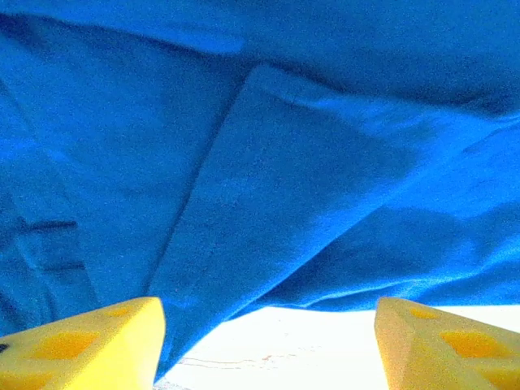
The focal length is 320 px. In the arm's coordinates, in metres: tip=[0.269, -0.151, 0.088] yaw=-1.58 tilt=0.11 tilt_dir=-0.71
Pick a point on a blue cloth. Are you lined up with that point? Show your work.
Blue cloth: at (223, 158)
Where the gripper would land: (260, 237)
Gap right in the image ~ -0.015 m
Gap up in the image ~ 0.033 m
Image right, in the arm's axes = (cos(yaw), sin(yaw)) = (cos(-1.58), sin(-1.58)) = (-0.009, -1.000)
Image up, in the arm's axes = (-sin(yaw), cos(yaw)) = (1.000, -0.009)
Move = gap right * image right + gap up * image up = -0.015 * (-0.009, -1.000) + 0.033 * (1.000, -0.009) = (0.033, 0.015) m
Goal = tip + move = (0.269, -0.151) + (0.033, 0.015) = (0.302, -0.136) m
Length of the move = sqrt(0.033**2 + 0.015**2) = 0.036 m
Lined up (within 0.02 m)? 0.036 >= 0.02, so no
